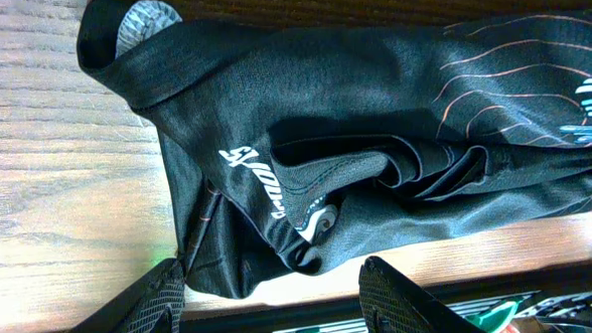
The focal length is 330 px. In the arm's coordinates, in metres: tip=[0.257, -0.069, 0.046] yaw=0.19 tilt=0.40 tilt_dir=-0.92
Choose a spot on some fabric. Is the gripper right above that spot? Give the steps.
Fabric: at (414, 122)
Going straight down, the gripper lands at: (252, 184)
Error right in the image ≈ 0.058 m
Error up in the image ≈ 0.019 m
Image right, in the arm's axes = (cos(yaw), sin(yaw)) = (cos(0.19), sin(0.19)) = (0.982, 0.189)
Image up, in the arm's axes = (-sin(yaw), cos(yaw)) = (-0.189, 0.982)
Move = error right × image right + error up × image up = 0.058 × (0.982, 0.189) + 0.019 × (-0.189, 0.982) = (0.053, 0.030) m
New position = tip + move = (0.257, -0.069) + (0.053, 0.030) = (0.310, -0.039) m
Length of the move = √(0.053² + 0.030²) = 0.061 m
Lined up (within 0.02 m)? 0.061 ≥ 0.02, so no
